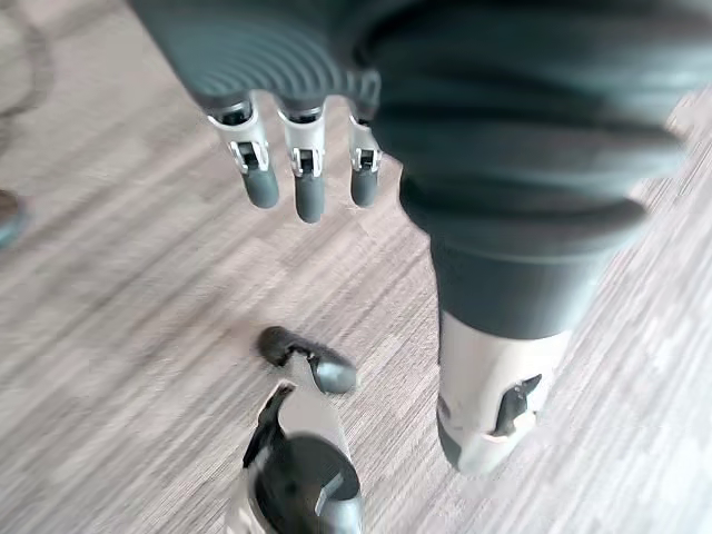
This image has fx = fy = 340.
1. Is point [48, 312] more remote from the camera than point [678, 346]?
[A] Yes
[B] No
B
2. In the actual world, point [684, 267] is how far from point [579, 65]?
[A] 1509 mm
[B] 8036 mm
[C] 4601 mm
[D] 2635 mm
A
3. Let me know the depth of point [579, 65].
[A] 44 mm
[B] 69 mm
A
4. From this vantage point, how far off is point [362, 302]?
[A] 663 mm
[B] 341 mm
A
